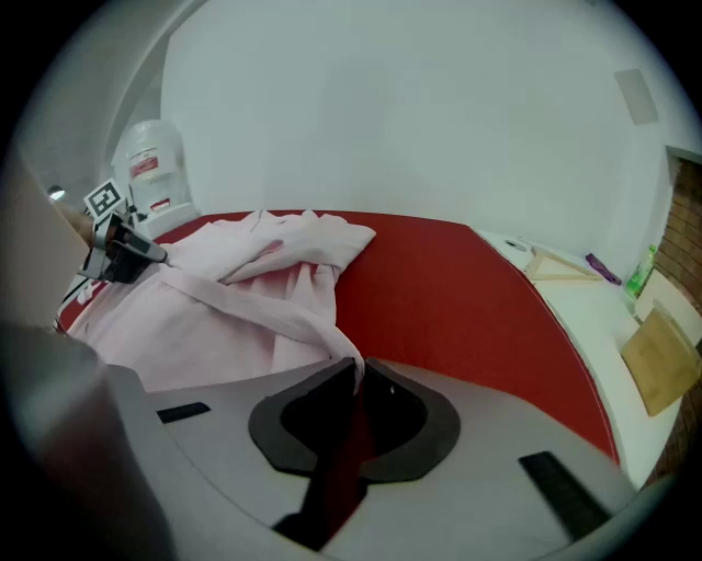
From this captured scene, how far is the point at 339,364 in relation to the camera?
0.10 m

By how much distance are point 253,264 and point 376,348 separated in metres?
0.17

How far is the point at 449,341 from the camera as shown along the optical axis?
12.6 centimetres

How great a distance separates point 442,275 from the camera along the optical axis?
0.21 m

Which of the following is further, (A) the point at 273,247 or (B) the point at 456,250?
(B) the point at 456,250

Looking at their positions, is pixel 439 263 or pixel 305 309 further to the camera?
pixel 439 263

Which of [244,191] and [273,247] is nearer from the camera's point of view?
[273,247]

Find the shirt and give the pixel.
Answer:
(221,308)

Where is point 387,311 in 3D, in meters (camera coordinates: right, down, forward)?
(0.028, 0.032, 0.155)

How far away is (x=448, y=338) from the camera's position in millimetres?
128

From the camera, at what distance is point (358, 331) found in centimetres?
13.6

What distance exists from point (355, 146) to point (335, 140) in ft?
0.22

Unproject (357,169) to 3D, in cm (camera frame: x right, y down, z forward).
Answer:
(-0.6, -32.3, 43.7)

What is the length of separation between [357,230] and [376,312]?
0.18 m

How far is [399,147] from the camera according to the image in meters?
0.38

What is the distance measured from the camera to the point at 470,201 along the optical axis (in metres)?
0.41

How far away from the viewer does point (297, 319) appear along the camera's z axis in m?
0.12

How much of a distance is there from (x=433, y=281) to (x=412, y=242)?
0.12 m
